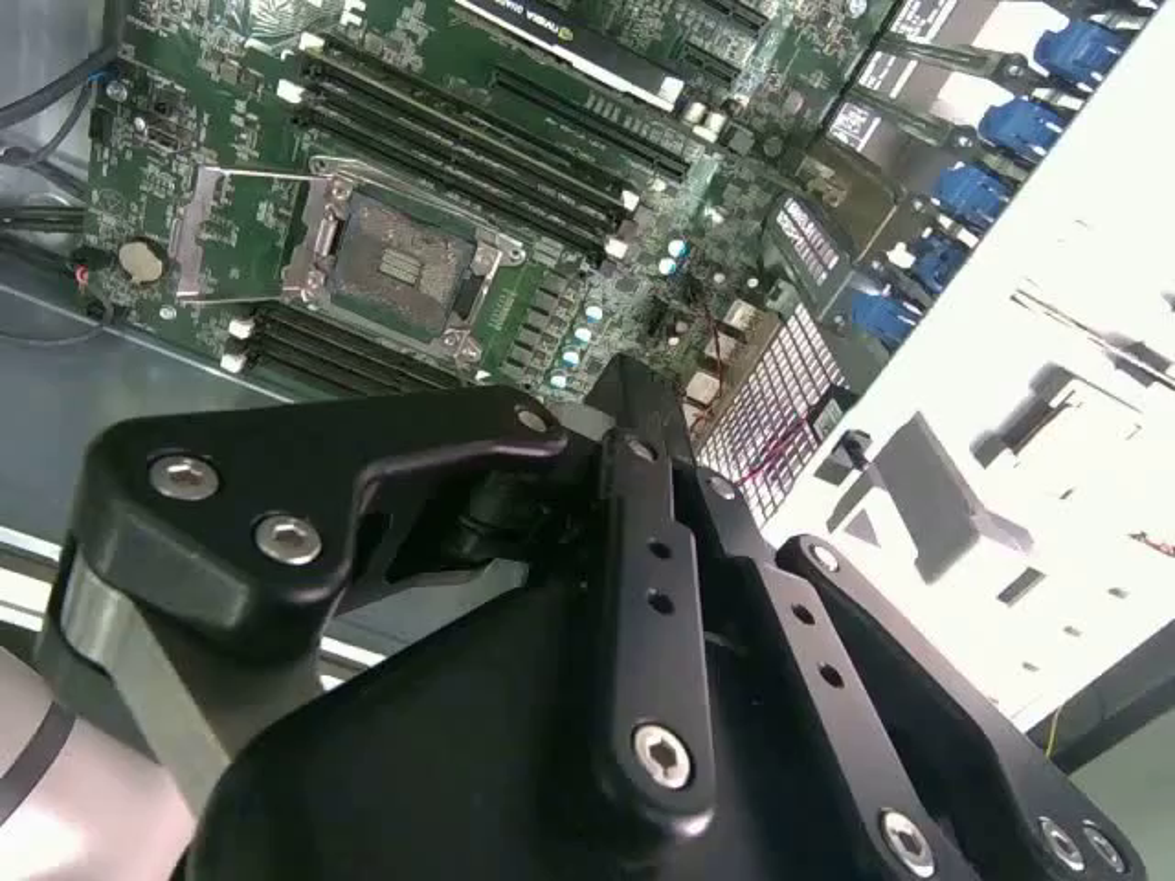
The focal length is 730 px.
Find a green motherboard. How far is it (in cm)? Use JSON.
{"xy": [353, 197], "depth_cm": 32.6}
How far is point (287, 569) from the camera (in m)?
0.069
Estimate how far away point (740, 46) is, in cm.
29.1
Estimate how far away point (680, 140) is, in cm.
31.2
